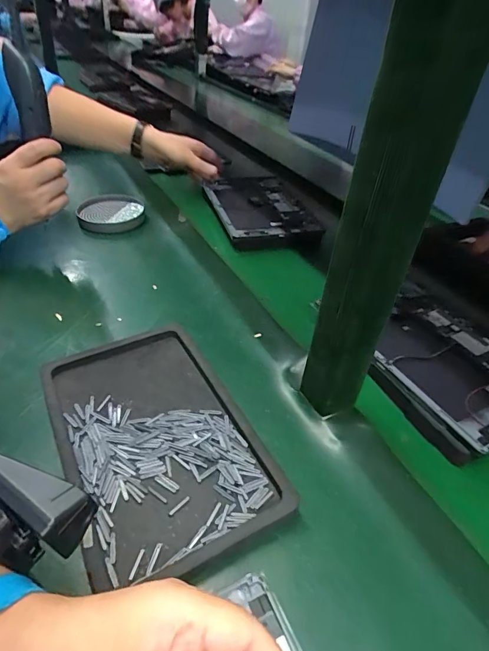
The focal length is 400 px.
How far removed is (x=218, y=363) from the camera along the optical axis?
46.1cm

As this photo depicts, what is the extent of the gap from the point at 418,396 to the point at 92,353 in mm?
342

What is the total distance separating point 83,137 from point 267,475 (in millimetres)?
771

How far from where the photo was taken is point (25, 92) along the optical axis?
1.609ft

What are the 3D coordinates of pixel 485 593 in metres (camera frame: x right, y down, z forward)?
(0.170, 0.189, 0.285)

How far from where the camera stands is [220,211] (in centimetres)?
72.5

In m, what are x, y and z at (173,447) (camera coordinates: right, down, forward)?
(-0.062, 0.106, 0.352)

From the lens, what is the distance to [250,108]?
153.7 cm

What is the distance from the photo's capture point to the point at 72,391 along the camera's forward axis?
393mm

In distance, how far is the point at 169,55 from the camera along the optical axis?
1822 millimetres

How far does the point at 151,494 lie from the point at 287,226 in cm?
50.5

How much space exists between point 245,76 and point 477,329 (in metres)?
1.510

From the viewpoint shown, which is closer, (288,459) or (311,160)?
(288,459)

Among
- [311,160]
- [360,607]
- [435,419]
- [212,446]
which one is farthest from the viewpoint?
[311,160]

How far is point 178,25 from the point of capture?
2.198 m

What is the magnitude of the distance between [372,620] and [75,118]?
2.922ft

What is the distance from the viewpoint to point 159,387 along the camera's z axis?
0.407 meters

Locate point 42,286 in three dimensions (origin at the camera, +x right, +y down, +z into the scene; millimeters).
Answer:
(-273, -52, 546)

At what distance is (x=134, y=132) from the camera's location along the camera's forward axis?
2.449 ft

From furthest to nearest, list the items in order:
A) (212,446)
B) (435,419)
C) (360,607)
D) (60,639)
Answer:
(435,419), (212,446), (360,607), (60,639)

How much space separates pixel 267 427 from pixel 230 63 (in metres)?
1.783

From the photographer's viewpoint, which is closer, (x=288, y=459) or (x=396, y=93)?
(x=396, y=93)
